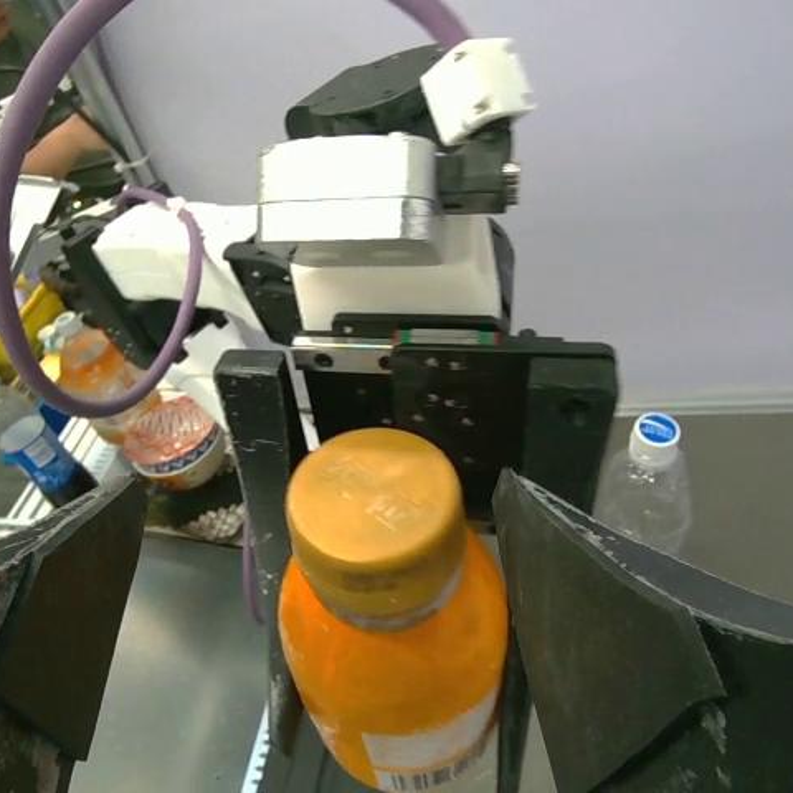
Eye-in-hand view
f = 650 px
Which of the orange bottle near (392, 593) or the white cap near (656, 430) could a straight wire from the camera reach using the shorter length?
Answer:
the orange bottle
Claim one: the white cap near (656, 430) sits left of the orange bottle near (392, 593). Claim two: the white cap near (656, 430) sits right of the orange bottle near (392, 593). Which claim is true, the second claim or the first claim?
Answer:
the second claim
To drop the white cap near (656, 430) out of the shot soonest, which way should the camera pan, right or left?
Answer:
left
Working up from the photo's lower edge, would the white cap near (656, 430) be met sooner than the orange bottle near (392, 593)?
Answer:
no
